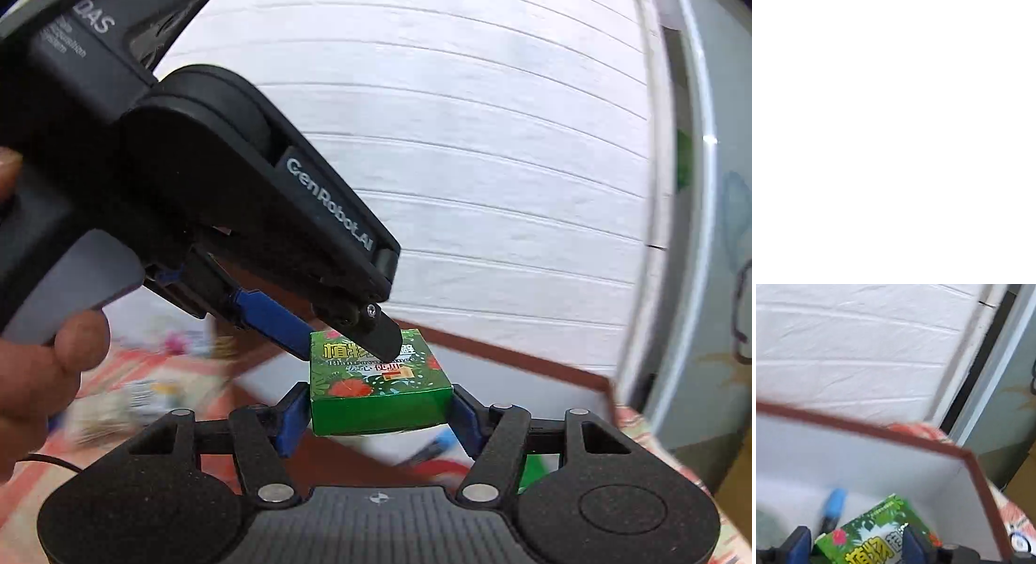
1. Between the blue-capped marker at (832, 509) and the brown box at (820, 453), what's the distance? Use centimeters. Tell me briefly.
~6.2 cm
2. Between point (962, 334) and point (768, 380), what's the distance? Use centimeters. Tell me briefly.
~39.0 cm
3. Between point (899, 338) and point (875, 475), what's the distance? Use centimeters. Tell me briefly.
~26.4 cm
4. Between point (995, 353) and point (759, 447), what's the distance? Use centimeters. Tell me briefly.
~57.6 cm
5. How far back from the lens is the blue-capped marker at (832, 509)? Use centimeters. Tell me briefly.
Around 34.5 cm.
